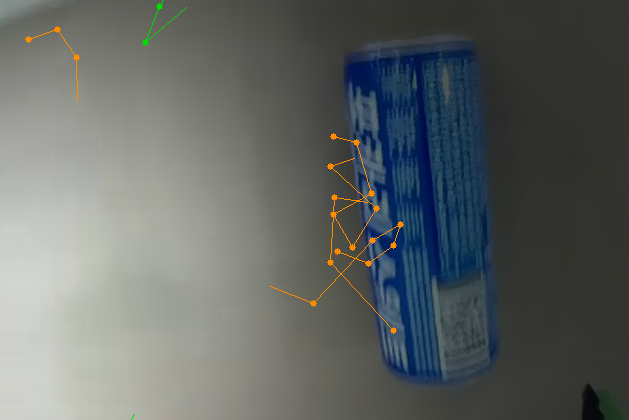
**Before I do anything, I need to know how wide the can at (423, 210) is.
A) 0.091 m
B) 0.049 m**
B

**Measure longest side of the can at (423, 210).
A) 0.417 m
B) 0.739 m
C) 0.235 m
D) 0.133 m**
D

